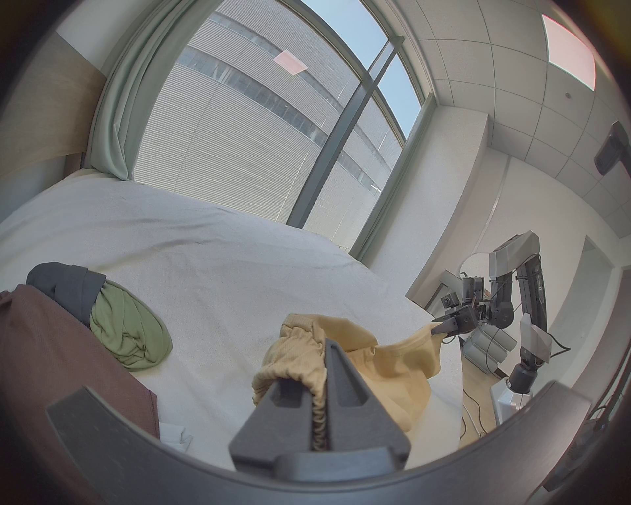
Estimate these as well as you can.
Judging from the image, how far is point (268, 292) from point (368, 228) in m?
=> 1.83
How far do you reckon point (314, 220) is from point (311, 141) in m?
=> 0.72
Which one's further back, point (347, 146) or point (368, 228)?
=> point (368, 228)
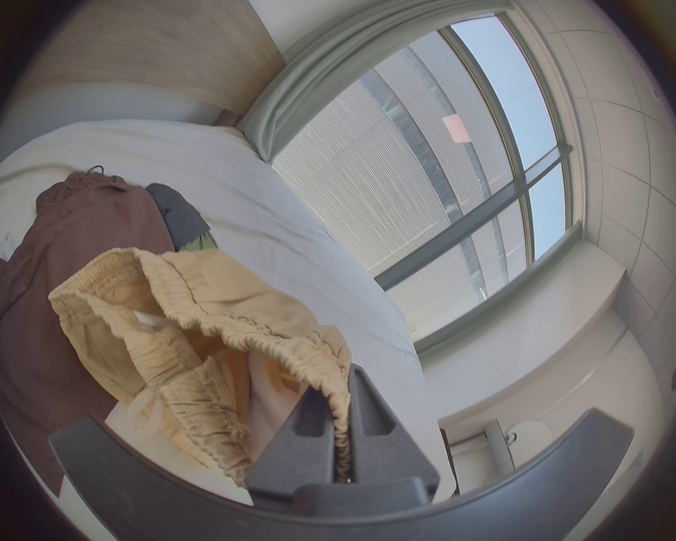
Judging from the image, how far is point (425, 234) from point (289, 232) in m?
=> 1.21
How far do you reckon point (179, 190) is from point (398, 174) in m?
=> 1.26
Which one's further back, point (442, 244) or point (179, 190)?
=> point (442, 244)
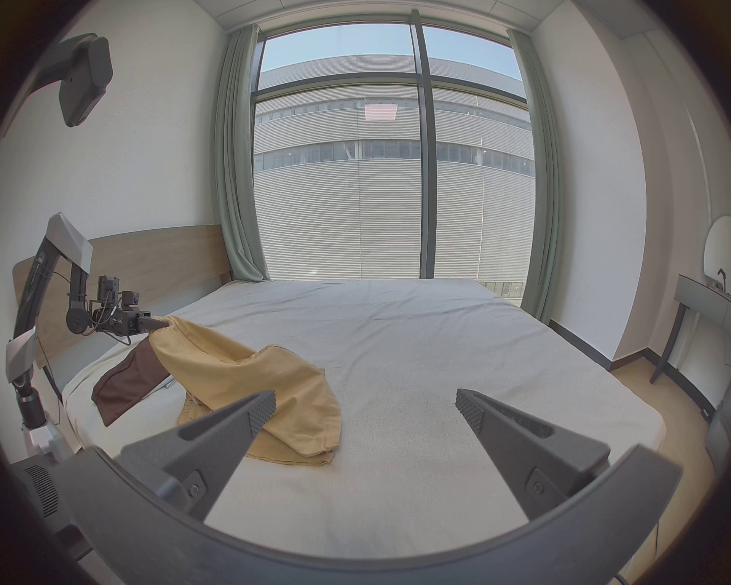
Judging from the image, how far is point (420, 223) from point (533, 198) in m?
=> 1.03
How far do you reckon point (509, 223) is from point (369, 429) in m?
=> 1.72
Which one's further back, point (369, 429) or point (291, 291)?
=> point (291, 291)
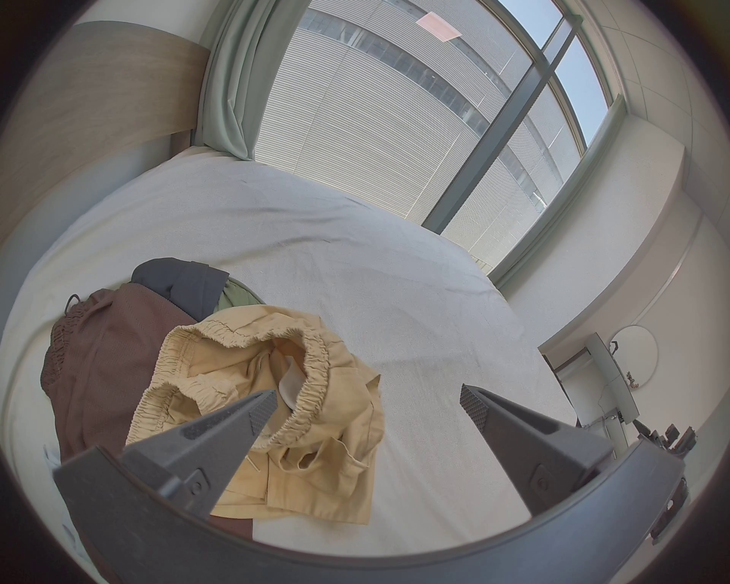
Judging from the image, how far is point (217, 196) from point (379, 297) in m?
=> 0.54
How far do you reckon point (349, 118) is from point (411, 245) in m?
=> 0.80
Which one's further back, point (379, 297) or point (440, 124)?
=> point (440, 124)
